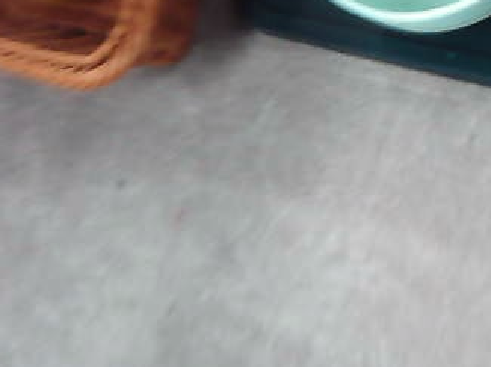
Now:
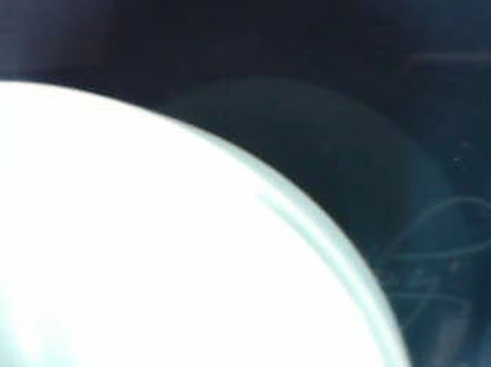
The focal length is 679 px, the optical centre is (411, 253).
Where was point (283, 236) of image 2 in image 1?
out of view
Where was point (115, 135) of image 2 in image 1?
out of view
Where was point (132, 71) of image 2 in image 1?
out of view
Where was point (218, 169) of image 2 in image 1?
out of view
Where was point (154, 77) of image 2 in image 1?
out of view
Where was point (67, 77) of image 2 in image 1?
out of view
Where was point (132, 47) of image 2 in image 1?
out of view
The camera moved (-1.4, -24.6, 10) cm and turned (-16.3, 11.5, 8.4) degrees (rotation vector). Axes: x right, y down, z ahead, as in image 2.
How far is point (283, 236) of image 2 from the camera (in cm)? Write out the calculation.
Same point in image 1: out of view, so can't triangulate
Depth by eye: about 12.3 cm
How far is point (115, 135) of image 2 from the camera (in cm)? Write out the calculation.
Same point in image 1: out of view, so can't triangulate
Depth by eye: about 11.7 cm
